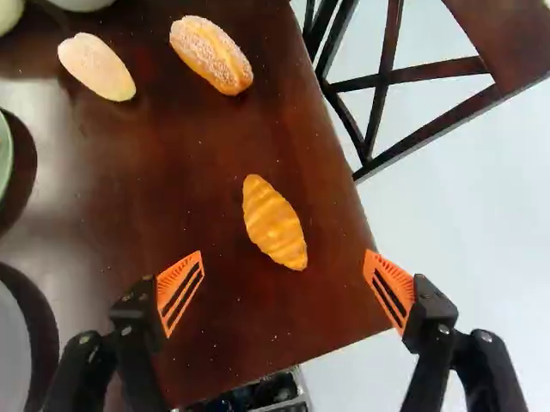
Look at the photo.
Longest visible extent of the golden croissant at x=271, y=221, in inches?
4.7
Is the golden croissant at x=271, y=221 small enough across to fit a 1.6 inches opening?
No.
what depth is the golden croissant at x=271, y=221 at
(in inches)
10.0
